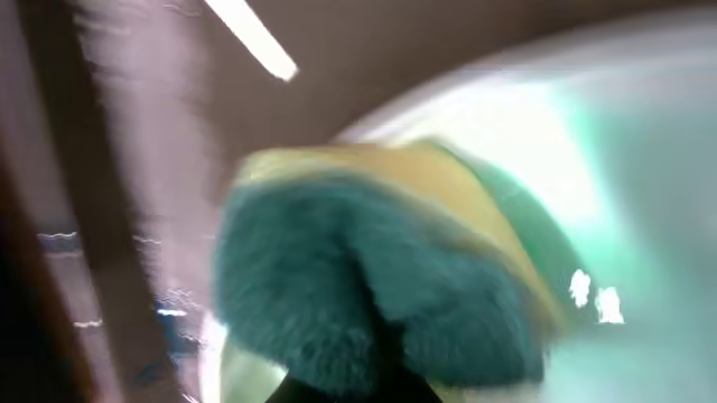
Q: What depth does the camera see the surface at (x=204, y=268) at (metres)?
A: Around 0.099 m
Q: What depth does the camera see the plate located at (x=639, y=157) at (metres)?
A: Around 0.072 m
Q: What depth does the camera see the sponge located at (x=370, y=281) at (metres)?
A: Around 0.074 m
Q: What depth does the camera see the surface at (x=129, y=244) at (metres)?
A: Around 0.101 m
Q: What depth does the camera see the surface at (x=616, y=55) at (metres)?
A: Around 0.065 m
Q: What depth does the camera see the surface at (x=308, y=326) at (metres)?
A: Around 0.071 m
